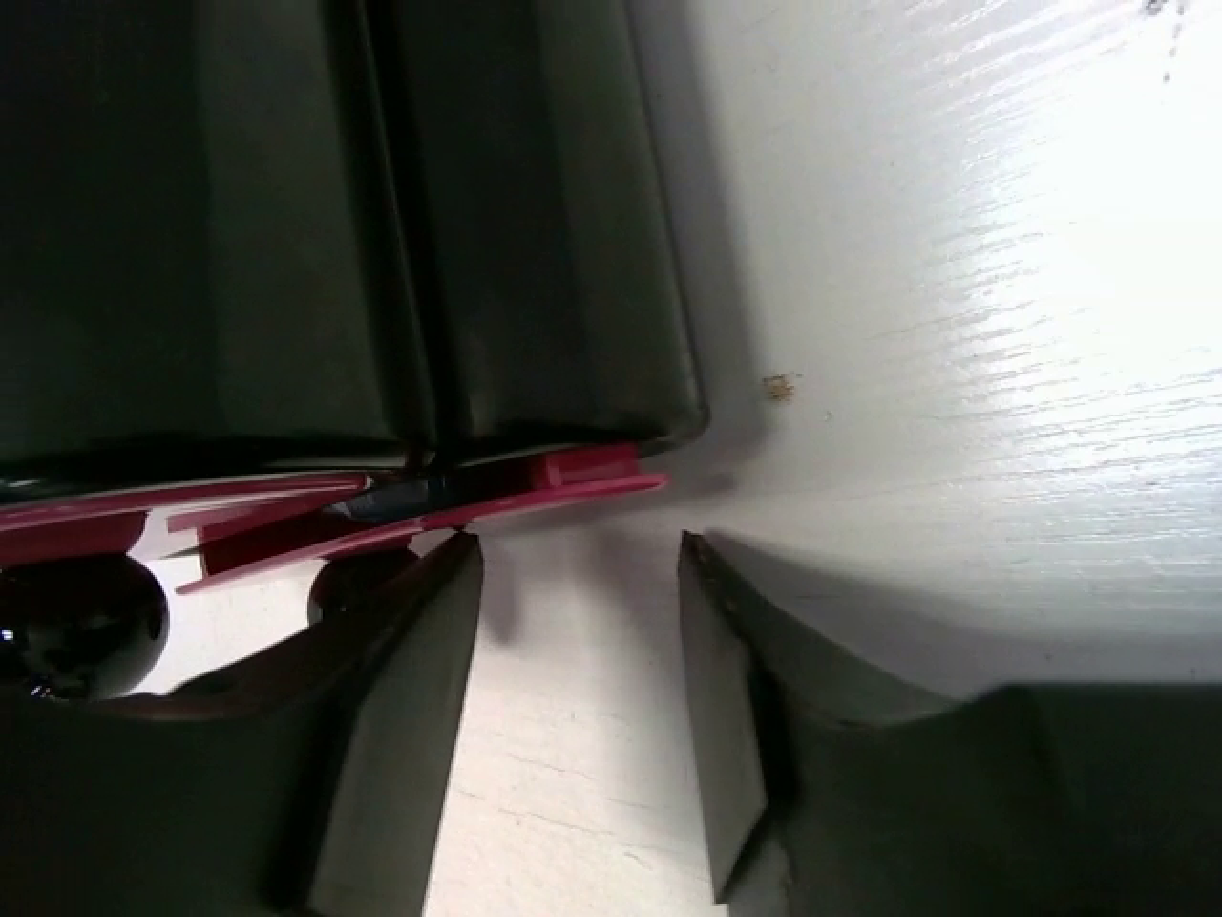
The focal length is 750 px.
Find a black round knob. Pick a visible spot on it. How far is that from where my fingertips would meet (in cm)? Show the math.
Where the fingertips would meet: pixel (580, 553), depth ~ 14.9 cm
Black round knob: pixel (346, 581), depth ~ 17.0 cm
Ahead = object depth - fingertip depth = 17.0 - 14.9 = 2.1 cm
Right of the fingertips ~ -5.4 cm
Down from the fingertips ~ 0.9 cm
Straight-line distance = sqrt(ahead**2 + right**2 + down**2) = sqrt(2.1**2 + (-5.4)**2 + 0.9**2) = 5.9 cm
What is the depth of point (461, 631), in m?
0.130
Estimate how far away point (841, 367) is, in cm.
12.7
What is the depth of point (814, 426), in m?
0.131
